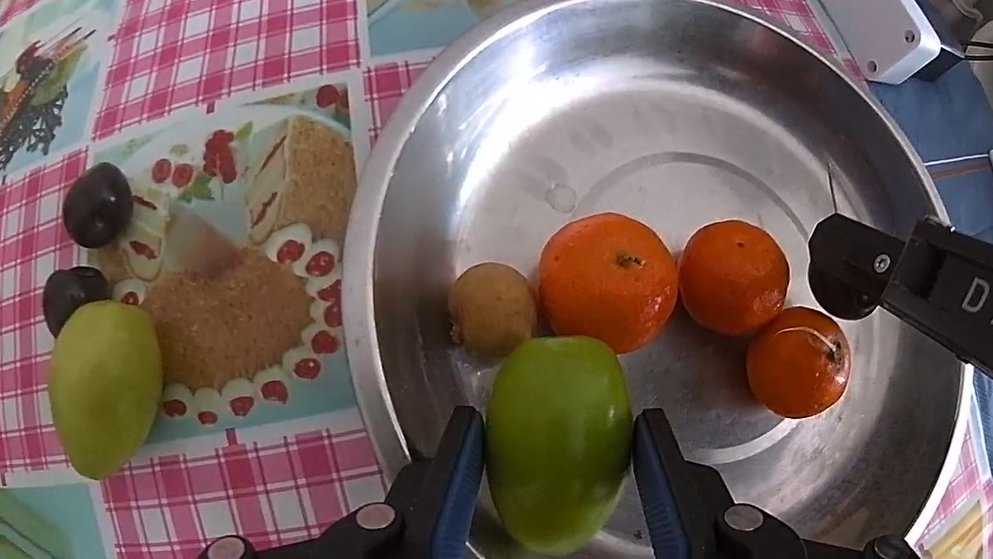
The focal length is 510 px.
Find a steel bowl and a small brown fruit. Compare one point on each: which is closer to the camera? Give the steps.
Steel bowl: at (670, 108), depth ≈ 19.1 cm
Small brown fruit: at (491, 303), depth ≈ 13.7 cm
Comparison: 13.7 < 19.1
Closer to the camera: small brown fruit
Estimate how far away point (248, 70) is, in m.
0.160
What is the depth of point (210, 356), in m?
0.135
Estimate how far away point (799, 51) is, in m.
0.181
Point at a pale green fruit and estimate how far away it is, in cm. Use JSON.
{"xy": [118, 374], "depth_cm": 10.0}
